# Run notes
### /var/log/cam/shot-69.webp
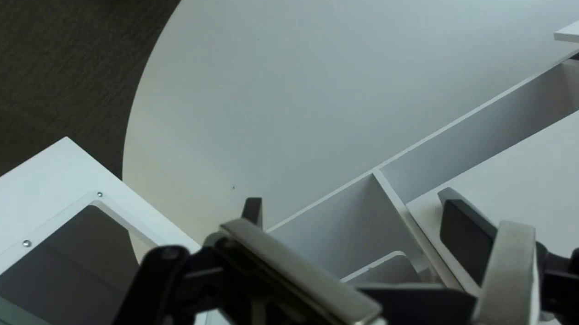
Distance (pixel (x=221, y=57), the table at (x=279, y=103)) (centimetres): 9.6
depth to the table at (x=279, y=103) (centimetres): 45.8
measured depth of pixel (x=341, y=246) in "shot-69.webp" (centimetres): 47.2
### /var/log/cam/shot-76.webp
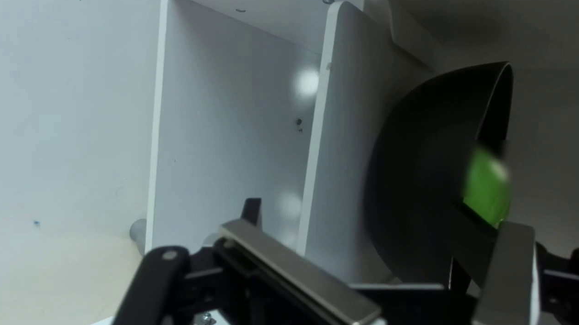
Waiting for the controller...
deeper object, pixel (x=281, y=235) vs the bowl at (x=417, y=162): pixel (x=281, y=235)
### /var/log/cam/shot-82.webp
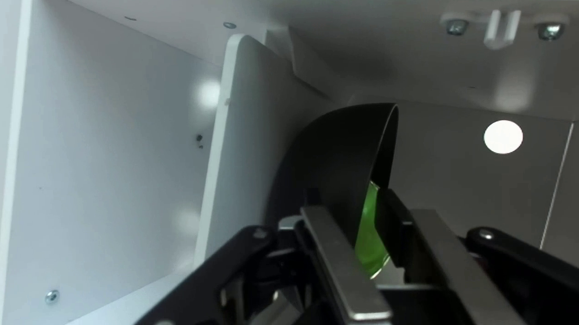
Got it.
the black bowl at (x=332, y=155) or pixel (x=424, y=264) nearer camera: pixel (x=424, y=264)
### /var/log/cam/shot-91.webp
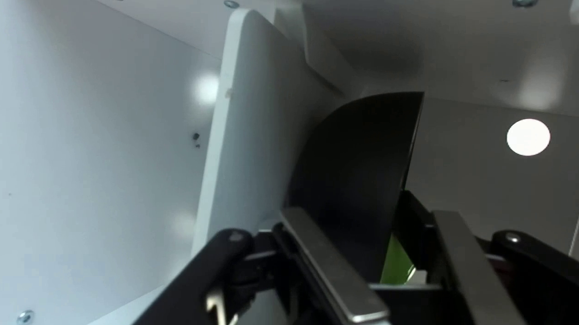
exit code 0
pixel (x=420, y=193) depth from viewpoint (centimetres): 37.9
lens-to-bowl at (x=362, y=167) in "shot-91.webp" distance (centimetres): 16.6
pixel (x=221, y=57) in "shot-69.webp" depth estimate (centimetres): 43.3
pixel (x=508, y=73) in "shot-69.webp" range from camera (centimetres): 45.1
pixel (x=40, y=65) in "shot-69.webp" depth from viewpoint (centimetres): 116.2
